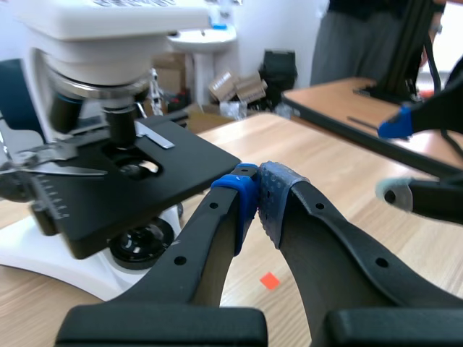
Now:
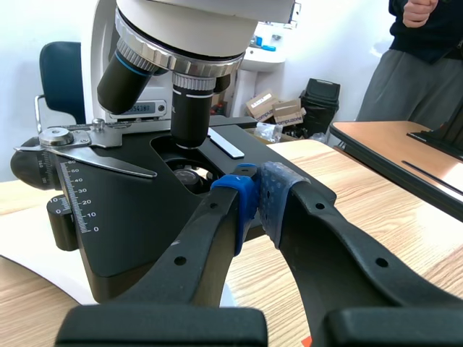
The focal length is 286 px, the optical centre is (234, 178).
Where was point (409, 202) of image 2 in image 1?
[353, 154]
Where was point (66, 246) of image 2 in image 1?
[50, 233]
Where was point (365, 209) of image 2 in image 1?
[313, 166]
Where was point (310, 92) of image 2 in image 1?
[268, 64]
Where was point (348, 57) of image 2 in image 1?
[297, 23]
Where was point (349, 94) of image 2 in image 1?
[305, 59]
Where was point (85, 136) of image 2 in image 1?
[48, 154]
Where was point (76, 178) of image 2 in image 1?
[47, 186]
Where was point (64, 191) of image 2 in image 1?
[40, 198]
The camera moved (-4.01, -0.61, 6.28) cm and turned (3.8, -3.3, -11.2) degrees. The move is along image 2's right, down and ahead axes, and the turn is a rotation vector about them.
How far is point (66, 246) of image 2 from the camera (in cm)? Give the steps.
In image 1: (50, 233)
Lens distortion: small
With the camera's turn undone = (50, 233) rotated by (-3.8, 3.3, 11.2) degrees = (62, 216)
Shift in y = 216 − 246 = -30 px
Pixels from centre = 216 − 178 = 38 px
Depth = (focal length × move down − pixels from centre × move ahead) / shift = (286 × (-0.61) − 38 × 6.28) / (-30) = (-174.46 − 238.64) / (-30) = -413.1 / (-30) = 13.8 cm
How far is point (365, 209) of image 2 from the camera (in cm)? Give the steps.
In image 1: (313, 166)
Lens distortion: small
With the camera's turn undone = (313, 166) rotated by (-3.8, 3.3, 11.2) degrees = (330, 202)
Shift in x = 330 − 365 = -35 px
Pixels from centre = 330 − 234 = 96 px
Depth = (focal length × move right − pixels from centre × move ahead) / shift = (286 × (-4.01) − 96 × 6.28) / (-35) = (-1146.86 − 602.88) / (-35) = -1749.74 / (-35) = 50.0 cm
